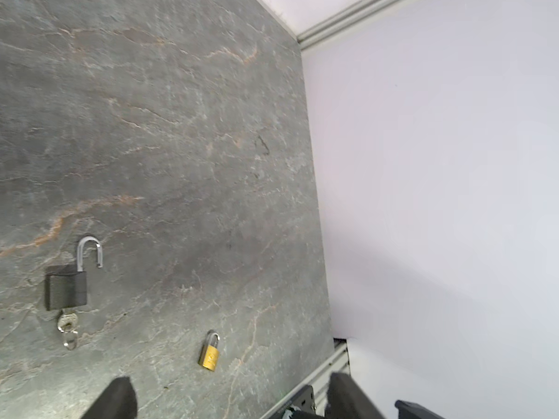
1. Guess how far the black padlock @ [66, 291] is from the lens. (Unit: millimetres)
238 mm.
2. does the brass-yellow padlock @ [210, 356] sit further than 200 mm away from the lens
Yes.
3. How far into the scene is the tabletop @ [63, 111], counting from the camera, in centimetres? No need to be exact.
27 cm.
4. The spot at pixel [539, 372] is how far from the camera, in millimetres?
647 mm.
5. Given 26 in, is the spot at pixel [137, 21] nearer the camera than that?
Yes.
